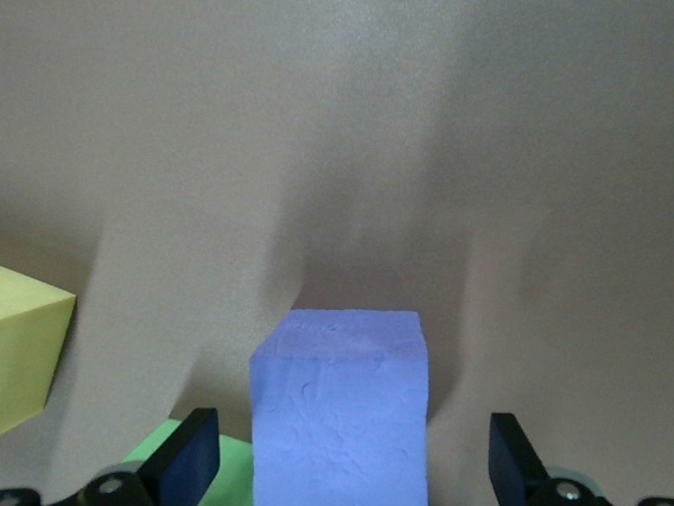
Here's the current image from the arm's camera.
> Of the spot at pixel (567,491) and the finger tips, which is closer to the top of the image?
the finger tips
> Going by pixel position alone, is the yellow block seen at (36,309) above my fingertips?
yes
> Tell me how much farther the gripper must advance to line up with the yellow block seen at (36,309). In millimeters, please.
24mm
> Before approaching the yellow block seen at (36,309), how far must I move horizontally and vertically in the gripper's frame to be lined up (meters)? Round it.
0.13m to the left, 0.04m up
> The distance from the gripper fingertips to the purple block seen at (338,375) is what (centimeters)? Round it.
3cm
